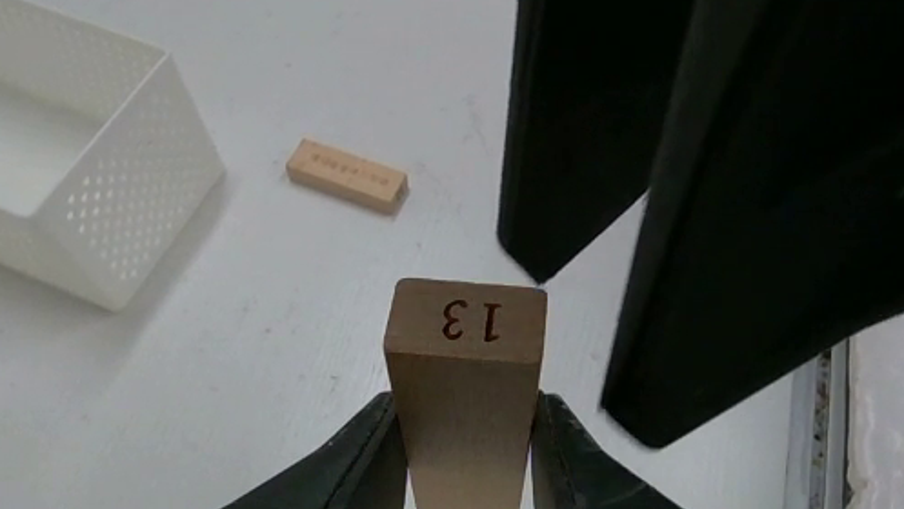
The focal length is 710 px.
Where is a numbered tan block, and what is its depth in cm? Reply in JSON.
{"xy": [462, 340], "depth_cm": 10.9}
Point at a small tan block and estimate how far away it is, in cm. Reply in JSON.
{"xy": [317, 166], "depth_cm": 45.4}
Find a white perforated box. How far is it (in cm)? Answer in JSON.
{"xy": [46, 84], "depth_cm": 45.6}
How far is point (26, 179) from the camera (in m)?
0.45
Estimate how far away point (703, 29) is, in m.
0.07
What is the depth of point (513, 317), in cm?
11.1
